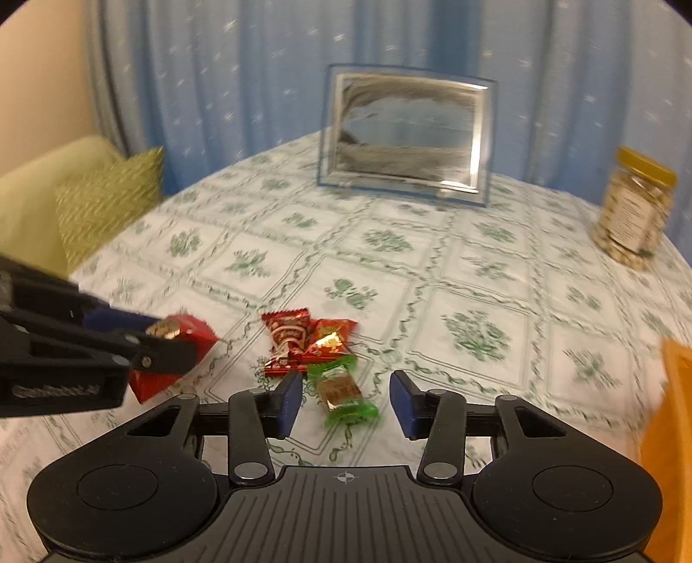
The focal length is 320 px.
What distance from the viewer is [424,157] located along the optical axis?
36.2 cm

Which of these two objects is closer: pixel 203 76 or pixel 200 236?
pixel 200 236

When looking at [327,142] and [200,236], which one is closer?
[200,236]

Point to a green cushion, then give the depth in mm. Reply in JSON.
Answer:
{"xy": [108, 204], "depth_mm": 673}

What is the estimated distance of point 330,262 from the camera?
0.281 metres

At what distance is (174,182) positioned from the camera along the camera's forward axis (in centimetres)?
97.1

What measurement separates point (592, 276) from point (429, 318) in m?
0.206

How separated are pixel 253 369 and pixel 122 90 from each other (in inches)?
47.93

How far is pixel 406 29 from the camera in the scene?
0.459 m

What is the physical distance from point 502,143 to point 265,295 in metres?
0.508

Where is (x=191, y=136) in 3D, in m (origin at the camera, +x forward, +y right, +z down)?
(0.863, -0.491, -0.523)

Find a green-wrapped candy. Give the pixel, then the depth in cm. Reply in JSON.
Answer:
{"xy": [342, 390], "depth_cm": 17.1}

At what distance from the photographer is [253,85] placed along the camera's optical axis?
662mm

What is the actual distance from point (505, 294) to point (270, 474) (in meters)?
0.246

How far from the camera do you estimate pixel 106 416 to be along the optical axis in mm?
159

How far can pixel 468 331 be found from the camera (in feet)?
0.717

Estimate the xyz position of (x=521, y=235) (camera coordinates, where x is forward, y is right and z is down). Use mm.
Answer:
(327, 202, -73)

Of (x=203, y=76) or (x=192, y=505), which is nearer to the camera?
(x=192, y=505)

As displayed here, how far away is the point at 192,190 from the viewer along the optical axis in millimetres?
432
